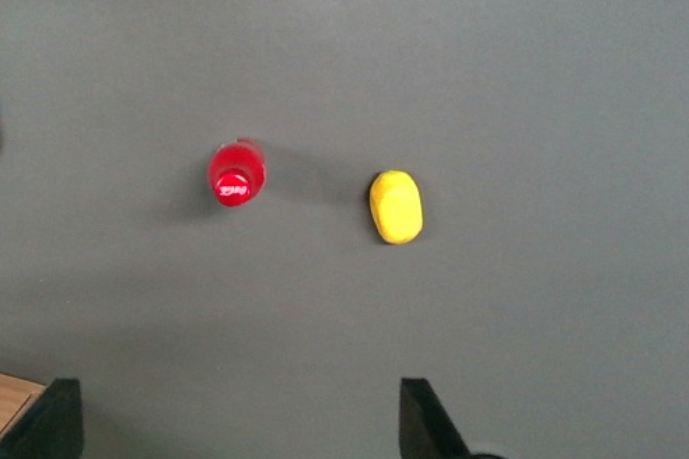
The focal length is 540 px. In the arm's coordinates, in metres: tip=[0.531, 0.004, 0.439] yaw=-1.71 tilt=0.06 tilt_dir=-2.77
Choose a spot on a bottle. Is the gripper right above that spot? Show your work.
Bottle: at (235, 174)
Spot straight below the gripper: (249, 179)
Gap right in the image ≈ -0.009 m
Gap up in the image ≈ 0.027 m
Image right, in the arm's axes = (cos(yaw), sin(yaw)) = (cos(-1.71), sin(-1.71)) = (-0.139, -0.990)
Image up, in the arm's axes = (-sin(yaw), cos(yaw)) = (0.990, -0.139)
Move = gap right × image right + gap up × image up = -0.009 × (-0.139, -0.990) + 0.027 × (0.990, -0.139) = (0.028, 0.005) m
Target = tip + move = (0.531, 0.004) + (0.028, 0.005) = (0.559, 0.009) m
Distance to move = √(0.028² + 0.005²) = 0.028 m
Lined up (within 0.02 m)? 0.028 ≥ 0.02, so no
